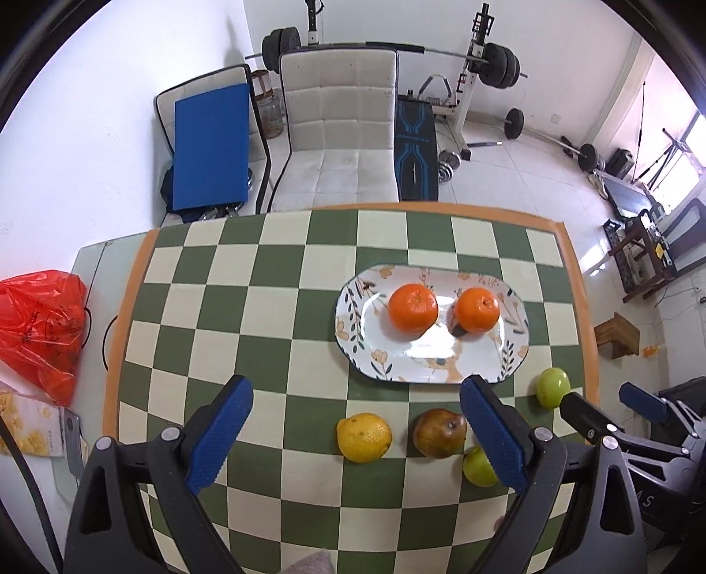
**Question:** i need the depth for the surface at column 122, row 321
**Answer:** 36.9 centimetres

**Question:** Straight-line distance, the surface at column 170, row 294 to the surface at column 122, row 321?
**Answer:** 13.0 centimetres

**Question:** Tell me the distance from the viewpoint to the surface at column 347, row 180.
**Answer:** 87.1 centimetres

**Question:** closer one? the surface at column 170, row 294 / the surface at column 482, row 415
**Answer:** the surface at column 482, row 415

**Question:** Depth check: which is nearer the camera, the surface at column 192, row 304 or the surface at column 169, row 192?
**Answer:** the surface at column 192, row 304

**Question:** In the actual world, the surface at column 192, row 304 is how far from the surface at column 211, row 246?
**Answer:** 11.1 centimetres

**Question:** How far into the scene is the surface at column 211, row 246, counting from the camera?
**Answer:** 42.2 centimetres

